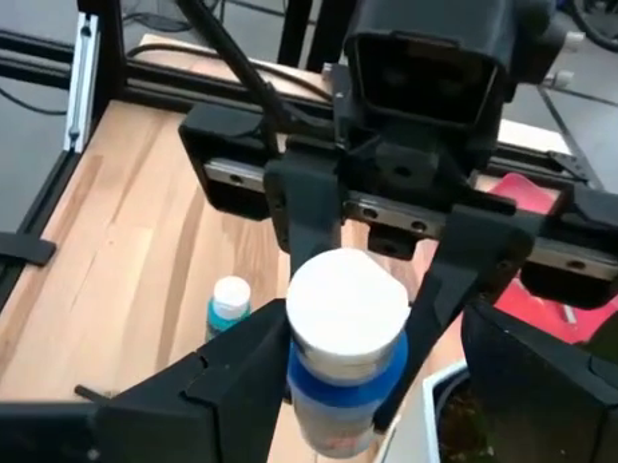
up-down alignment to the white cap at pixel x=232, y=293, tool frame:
9.7cm down
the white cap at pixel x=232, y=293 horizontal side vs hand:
left
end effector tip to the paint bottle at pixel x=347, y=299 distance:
1.6cm
